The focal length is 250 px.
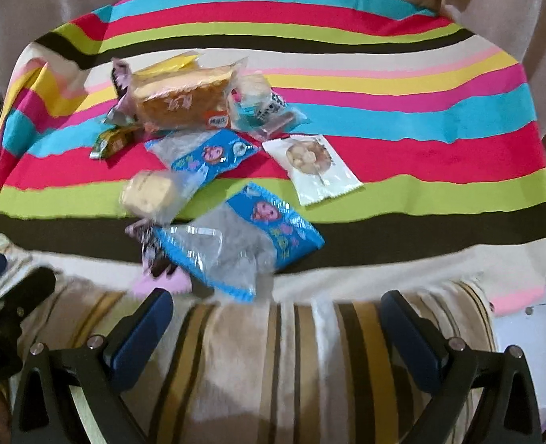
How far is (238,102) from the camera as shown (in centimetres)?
27.4

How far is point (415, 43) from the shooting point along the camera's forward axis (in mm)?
329

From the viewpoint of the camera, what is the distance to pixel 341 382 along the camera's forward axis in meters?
0.084

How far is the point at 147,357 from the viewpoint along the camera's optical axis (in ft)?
0.253

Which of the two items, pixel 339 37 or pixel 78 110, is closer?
pixel 78 110

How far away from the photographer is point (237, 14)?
1.167 ft

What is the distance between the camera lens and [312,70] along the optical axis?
0.334m

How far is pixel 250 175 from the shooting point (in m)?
0.217

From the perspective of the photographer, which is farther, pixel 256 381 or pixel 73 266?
pixel 73 266

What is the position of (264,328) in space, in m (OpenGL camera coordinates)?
(-0.004, -0.050, -0.108)

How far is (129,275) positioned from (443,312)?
21.5cm

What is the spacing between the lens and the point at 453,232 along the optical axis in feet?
0.615

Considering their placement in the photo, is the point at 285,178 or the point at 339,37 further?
the point at 339,37

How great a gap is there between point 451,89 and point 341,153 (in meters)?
0.248

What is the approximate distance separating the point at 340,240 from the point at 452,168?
0.186 meters

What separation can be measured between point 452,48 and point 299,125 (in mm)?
375

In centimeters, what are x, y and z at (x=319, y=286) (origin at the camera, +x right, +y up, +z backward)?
(3.2, -4.4, -16.3)
